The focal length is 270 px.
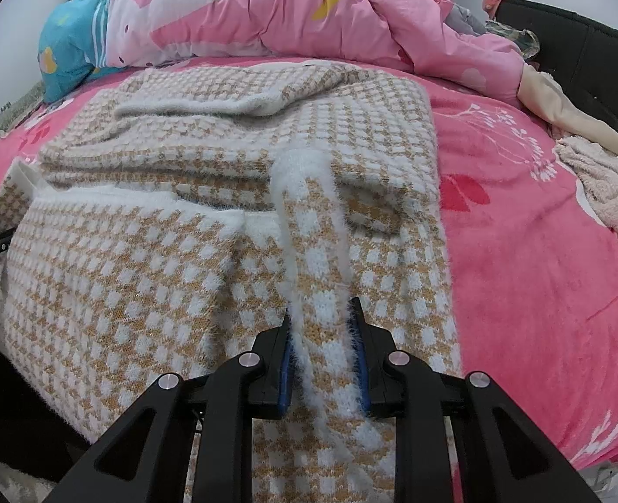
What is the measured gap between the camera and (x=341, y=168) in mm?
137

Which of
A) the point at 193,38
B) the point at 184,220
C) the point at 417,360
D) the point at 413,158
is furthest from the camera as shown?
the point at 193,38

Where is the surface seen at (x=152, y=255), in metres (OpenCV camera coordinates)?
(-0.078, 0.003, 0.118)

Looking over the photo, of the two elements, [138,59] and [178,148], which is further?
[138,59]

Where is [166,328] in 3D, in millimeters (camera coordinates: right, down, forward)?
(-64, 34, 105)

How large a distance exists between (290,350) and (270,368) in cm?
1.2

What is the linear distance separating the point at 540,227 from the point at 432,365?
0.175 m

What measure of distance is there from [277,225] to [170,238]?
5.6 centimetres

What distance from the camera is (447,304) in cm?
11.6

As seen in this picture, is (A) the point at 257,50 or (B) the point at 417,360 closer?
(B) the point at 417,360

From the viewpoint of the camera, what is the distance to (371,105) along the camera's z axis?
210 millimetres

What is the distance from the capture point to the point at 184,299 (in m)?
0.110

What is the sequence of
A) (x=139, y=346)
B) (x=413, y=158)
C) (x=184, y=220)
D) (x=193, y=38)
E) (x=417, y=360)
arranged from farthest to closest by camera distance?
(x=193, y=38), (x=413, y=158), (x=184, y=220), (x=139, y=346), (x=417, y=360)

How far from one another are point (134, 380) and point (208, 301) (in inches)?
2.11

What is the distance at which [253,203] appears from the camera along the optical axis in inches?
5.93

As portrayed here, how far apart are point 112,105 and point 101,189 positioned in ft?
0.566

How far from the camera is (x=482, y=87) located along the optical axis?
35.3 centimetres

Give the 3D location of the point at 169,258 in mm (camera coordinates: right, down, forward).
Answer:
(-68, 4, 118)

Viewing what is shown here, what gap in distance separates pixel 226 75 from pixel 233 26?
27.9 centimetres

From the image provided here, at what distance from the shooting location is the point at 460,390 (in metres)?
0.065

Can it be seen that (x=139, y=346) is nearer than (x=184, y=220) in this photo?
Yes

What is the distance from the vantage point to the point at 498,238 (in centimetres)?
15.6

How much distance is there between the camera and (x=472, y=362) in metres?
0.109
